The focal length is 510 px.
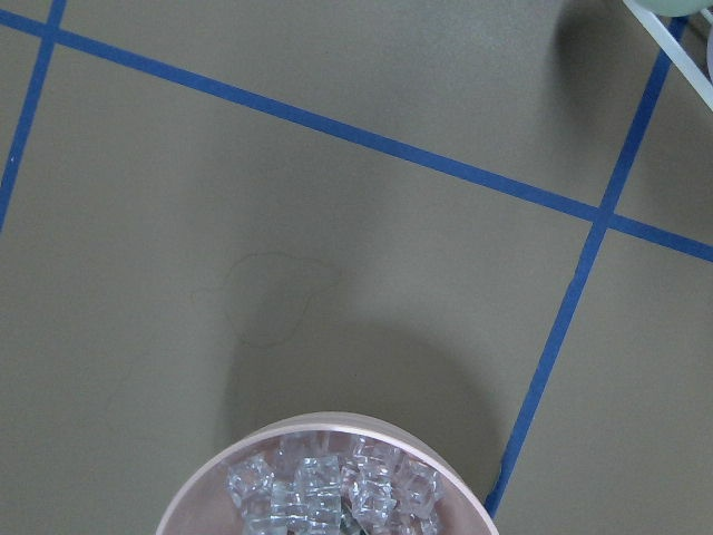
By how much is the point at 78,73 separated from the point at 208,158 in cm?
10.9

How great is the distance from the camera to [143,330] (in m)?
0.368

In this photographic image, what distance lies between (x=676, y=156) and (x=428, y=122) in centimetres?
16.2

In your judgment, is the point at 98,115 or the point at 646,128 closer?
the point at 646,128

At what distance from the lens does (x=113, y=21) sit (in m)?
0.352

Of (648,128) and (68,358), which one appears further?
(68,358)

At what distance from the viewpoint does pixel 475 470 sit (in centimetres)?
35.9

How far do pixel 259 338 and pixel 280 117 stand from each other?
0.153 meters

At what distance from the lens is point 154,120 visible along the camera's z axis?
14.00 inches

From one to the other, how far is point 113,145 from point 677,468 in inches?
17.61

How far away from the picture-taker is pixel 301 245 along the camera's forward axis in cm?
35.5

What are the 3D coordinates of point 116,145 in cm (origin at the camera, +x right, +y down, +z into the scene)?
(-16.8, -8.4, 35.9)

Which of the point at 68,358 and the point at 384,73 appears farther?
the point at 68,358

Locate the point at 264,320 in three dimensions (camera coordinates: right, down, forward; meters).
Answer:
(-0.065, 0.038, 0.361)

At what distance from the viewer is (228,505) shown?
1.085 feet

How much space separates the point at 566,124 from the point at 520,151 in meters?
0.033

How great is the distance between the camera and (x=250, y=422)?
1.209 feet

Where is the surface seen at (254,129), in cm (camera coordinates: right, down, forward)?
(-7.0, -9.3, 35.1)

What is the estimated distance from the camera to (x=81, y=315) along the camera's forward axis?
1.217 ft

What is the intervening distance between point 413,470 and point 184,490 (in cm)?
13.9

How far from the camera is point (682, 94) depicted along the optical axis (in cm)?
32.9
